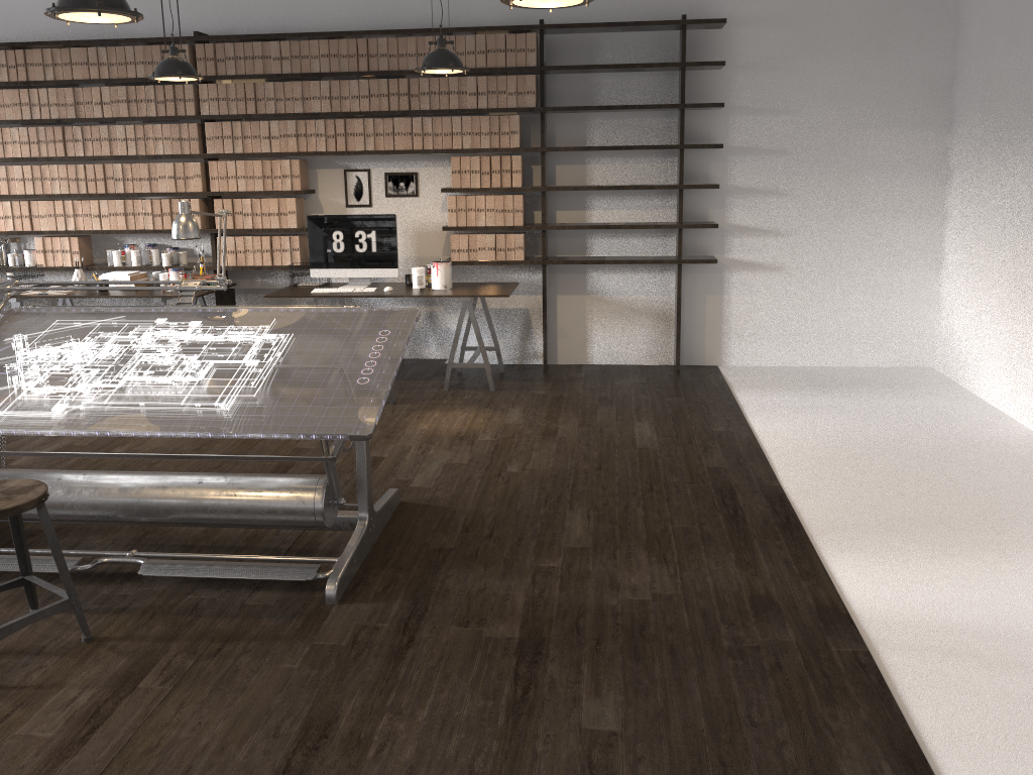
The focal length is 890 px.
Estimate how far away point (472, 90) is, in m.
6.303
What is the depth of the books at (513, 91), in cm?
630.4
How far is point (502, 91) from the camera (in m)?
6.284
